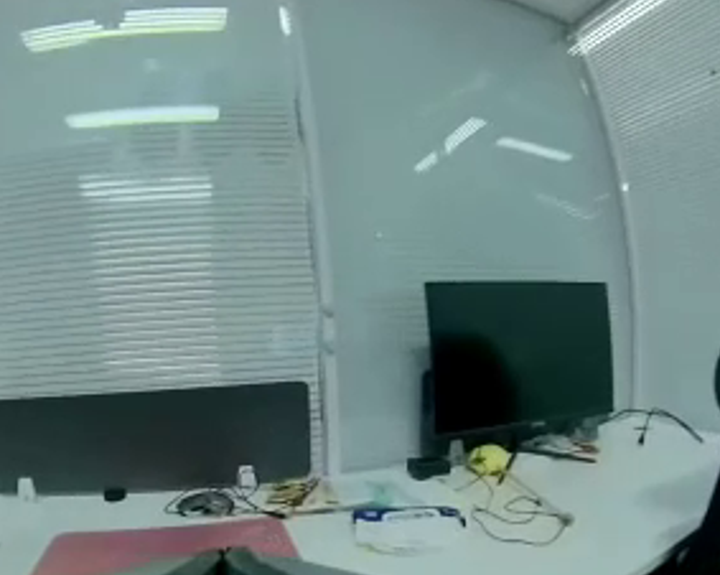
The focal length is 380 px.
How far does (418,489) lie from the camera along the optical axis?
75.2 centimetres

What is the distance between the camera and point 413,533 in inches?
22.13

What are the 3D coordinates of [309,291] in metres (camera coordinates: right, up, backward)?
(-0.121, -0.008, -0.942)

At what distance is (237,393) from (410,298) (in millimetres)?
512

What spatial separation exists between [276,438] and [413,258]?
58.6 cm

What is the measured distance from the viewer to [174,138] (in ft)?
2.828

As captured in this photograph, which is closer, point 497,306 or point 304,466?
point 304,466

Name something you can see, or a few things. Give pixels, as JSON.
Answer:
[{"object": "mat", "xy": [143, 555]}]

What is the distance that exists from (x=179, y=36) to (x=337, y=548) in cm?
125.6

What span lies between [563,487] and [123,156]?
1263 mm

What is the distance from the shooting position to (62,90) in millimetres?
760

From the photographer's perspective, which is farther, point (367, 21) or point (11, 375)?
point (367, 21)

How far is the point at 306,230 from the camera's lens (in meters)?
0.962

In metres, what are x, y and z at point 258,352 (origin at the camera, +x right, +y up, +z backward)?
(-0.233, -0.150, -0.870)

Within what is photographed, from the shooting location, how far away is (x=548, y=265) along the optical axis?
1282 millimetres

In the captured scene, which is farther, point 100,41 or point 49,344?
point 100,41

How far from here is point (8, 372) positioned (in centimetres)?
61.7

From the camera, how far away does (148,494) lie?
67.6 cm
